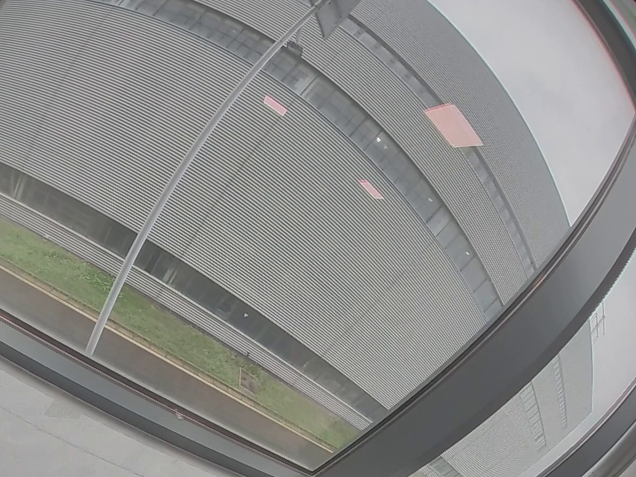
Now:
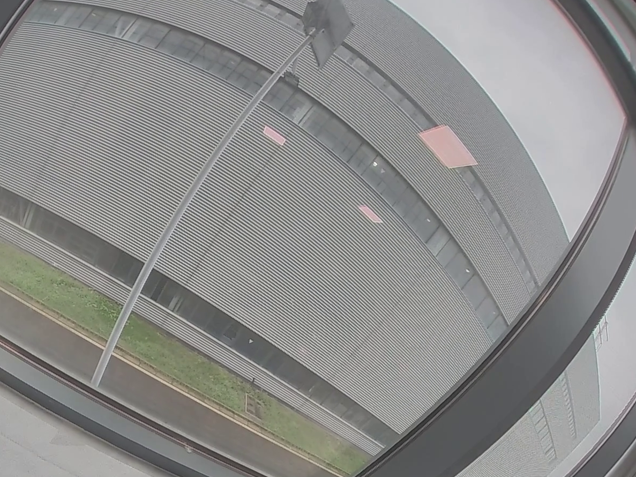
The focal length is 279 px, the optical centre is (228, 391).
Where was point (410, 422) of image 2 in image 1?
[399, 398]
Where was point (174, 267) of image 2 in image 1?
[168, 238]
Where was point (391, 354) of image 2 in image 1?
[385, 332]
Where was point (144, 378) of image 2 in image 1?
[137, 349]
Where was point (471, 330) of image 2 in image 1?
[466, 312]
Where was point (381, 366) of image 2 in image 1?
[374, 343]
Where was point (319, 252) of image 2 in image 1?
[316, 225]
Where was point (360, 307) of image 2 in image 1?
[356, 283]
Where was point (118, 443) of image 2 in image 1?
[111, 413]
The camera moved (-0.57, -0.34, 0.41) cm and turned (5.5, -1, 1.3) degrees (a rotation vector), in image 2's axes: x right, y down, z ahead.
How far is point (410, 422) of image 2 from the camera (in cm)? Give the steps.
In image 1: (399, 398)
Lens distortion: too large to triangulate
Estimated depth ~ 71.6 cm
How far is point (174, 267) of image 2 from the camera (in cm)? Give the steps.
In image 1: (168, 238)
Lens distortion: too large to triangulate
Estimated depth ~ 52.1 cm
